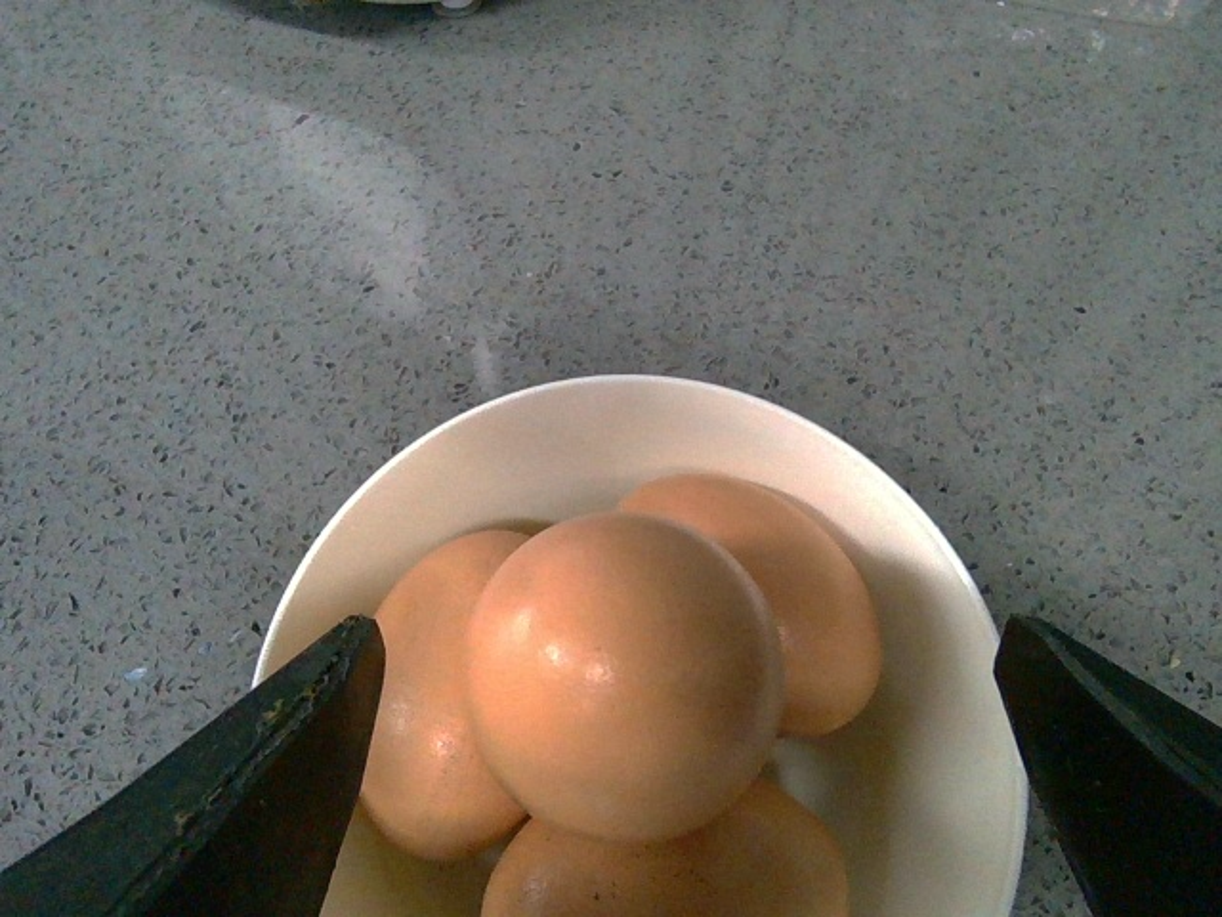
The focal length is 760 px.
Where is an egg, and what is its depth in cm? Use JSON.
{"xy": [625, 679], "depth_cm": 8.9}
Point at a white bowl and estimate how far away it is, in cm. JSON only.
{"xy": [919, 784], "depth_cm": 12.6}
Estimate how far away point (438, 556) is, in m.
0.136
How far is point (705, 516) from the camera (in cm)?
13.8
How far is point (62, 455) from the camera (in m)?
0.193
